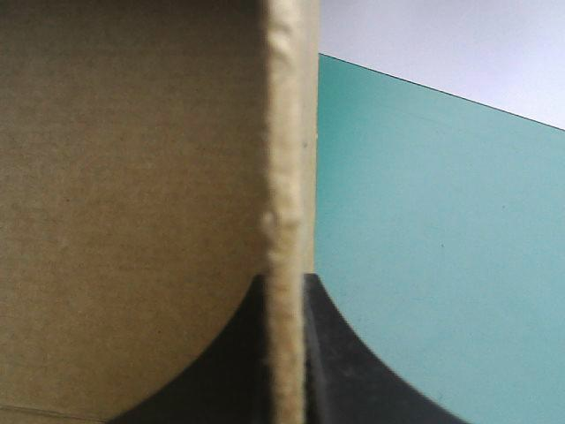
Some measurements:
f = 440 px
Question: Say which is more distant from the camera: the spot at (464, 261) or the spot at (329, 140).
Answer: The spot at (329, 140).

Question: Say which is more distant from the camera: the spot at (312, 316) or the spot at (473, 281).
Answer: The spot at (473, 281).

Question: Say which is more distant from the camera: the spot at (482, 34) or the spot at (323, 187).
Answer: The spot at (482, 34).

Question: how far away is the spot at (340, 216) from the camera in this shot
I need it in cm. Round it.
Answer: 49 centimeters.

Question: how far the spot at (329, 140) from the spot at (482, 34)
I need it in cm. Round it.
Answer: 30 centimeters.

